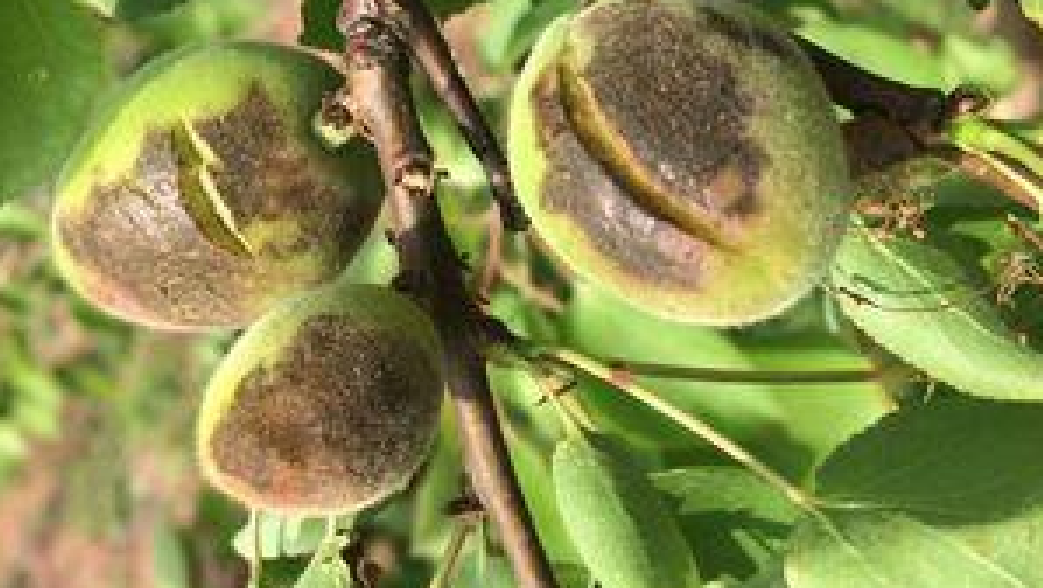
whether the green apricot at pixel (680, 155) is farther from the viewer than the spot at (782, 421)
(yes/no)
No
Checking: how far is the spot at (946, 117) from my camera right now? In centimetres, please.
27.0
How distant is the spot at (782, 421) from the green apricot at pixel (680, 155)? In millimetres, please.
99
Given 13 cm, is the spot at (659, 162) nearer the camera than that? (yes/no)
No
